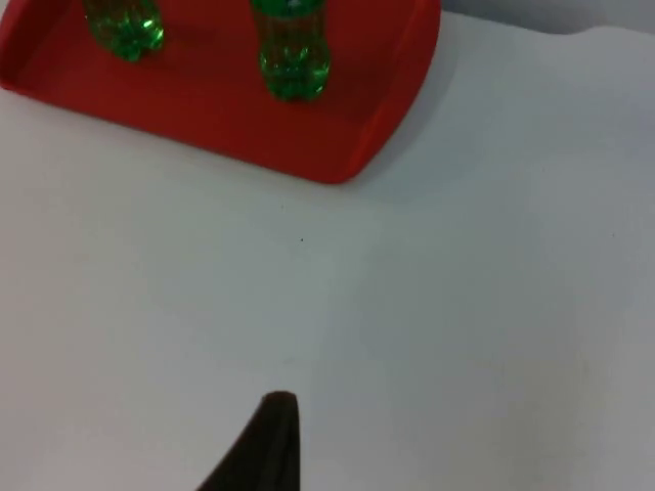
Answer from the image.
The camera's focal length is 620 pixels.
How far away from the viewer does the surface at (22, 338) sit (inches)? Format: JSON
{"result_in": 18.0}

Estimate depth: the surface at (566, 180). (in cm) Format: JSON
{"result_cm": 50.8}

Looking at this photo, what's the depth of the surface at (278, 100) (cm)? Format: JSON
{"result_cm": 55.1}

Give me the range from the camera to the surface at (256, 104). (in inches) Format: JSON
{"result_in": 21.6}

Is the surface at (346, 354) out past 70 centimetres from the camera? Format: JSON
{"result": false}

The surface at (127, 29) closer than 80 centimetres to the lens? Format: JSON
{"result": true}

